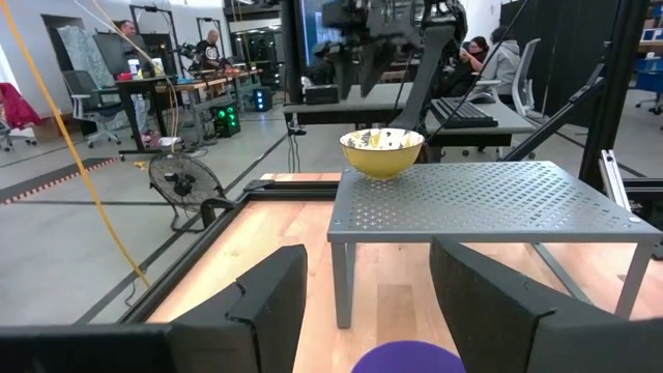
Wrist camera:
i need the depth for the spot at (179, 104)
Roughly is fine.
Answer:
about 4.53 m
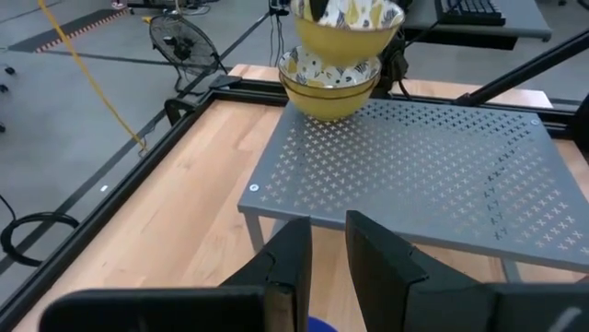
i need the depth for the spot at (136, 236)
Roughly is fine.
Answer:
about 0.43 m
